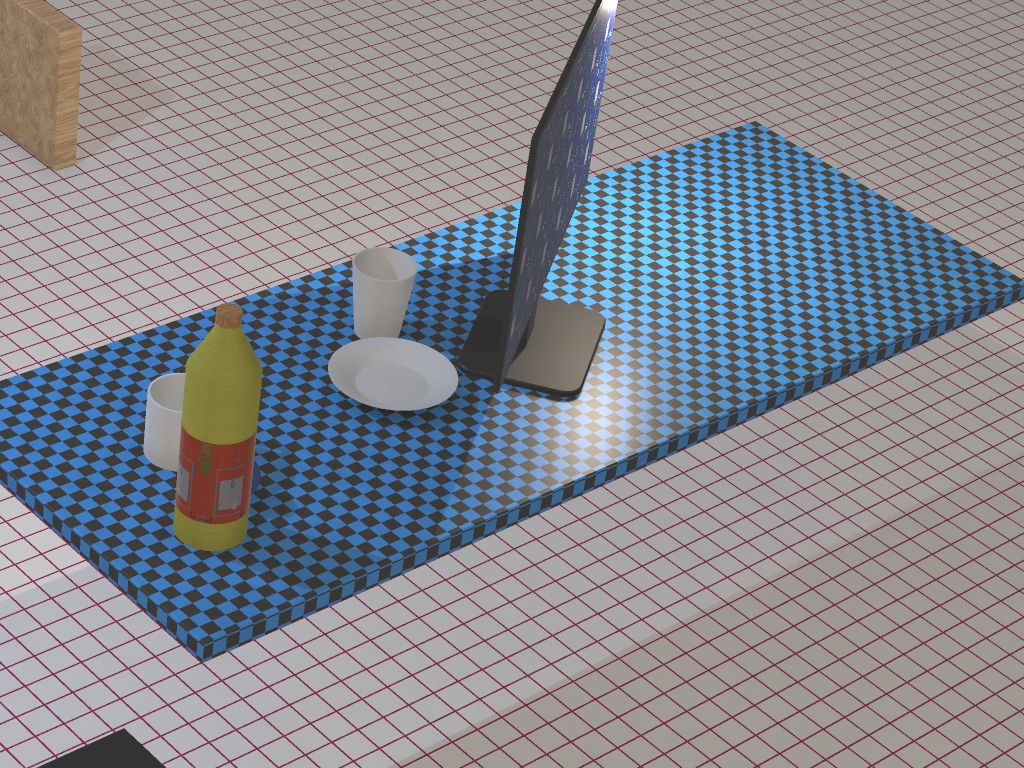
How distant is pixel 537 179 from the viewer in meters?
3.295

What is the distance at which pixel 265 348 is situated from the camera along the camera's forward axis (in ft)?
11.876

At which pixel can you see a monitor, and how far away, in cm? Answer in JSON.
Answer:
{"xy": [542, 226], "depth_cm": 346.4}

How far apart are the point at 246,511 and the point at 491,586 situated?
105.2 centimetres

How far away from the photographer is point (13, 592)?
4.082 meters

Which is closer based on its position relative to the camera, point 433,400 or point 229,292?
point 433,400

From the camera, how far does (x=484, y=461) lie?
347.1 centimetres

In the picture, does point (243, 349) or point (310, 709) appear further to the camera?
point (310, 709)

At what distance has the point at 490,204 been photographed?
523.5cm

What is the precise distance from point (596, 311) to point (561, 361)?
14.6cm

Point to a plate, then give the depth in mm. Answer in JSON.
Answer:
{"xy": [393, 373], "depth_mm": 3603}

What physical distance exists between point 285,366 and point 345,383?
0.091 meters

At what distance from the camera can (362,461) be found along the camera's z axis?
11.272 feet

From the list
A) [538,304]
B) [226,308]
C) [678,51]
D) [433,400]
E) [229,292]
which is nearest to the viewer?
[226,308]

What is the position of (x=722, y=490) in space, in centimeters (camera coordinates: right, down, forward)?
(34.9, 17.7, 454.5)

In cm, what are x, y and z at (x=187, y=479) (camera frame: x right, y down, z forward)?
(-37.9, 11.2, 320.0)

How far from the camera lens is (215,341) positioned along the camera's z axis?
3113 millimetres

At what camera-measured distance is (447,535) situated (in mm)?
3331

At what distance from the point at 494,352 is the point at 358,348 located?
0.186 meters
